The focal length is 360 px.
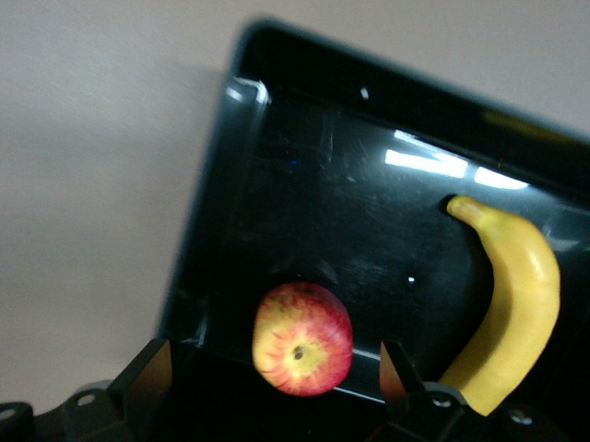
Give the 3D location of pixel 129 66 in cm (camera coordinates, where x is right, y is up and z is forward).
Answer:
(-12.0, 11.3, 25.3)

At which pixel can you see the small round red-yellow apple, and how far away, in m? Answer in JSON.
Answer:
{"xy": [302, 338], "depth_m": 0.223}

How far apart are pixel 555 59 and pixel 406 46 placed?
0.349 feet

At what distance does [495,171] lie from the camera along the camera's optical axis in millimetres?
266

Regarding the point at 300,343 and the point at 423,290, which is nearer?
the point at 300,343

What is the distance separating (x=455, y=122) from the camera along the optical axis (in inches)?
8.15

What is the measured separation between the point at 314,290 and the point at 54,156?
8.58 inches

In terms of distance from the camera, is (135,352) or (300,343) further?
(135,352)

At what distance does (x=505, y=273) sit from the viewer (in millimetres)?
254

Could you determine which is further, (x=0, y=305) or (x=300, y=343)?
(x=0, y=305)

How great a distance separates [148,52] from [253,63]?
0.11 m

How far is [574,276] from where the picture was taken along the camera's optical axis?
28.4 cm

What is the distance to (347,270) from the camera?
0.924 feet

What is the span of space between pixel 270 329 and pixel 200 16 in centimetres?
21.8

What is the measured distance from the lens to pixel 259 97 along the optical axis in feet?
0.83

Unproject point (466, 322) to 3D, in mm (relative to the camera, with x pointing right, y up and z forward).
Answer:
(138, -80, 291)

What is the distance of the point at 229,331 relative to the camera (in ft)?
0.96

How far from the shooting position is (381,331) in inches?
11.52
